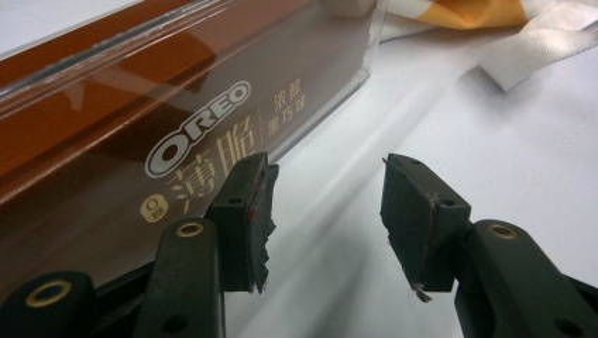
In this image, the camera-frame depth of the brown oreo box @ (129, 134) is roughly 7.5cm.
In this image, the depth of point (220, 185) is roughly 10.6cm.
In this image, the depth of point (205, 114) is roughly 9.3cm.
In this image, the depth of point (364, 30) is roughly 15.3cm.
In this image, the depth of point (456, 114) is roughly 16.4cm.
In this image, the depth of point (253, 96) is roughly 10.7cm.
